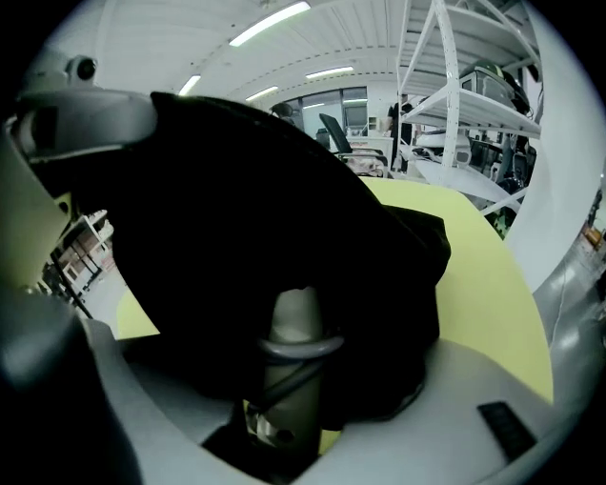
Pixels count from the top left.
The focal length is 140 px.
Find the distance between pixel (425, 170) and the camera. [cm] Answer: 65.2 cm
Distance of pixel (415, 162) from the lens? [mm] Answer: 803 mm
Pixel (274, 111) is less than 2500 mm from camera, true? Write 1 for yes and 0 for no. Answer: 1
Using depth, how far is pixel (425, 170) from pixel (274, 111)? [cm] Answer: 130.7 cm
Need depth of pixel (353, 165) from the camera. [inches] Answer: 43.9 in
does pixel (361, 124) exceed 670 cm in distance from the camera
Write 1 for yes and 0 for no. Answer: 0
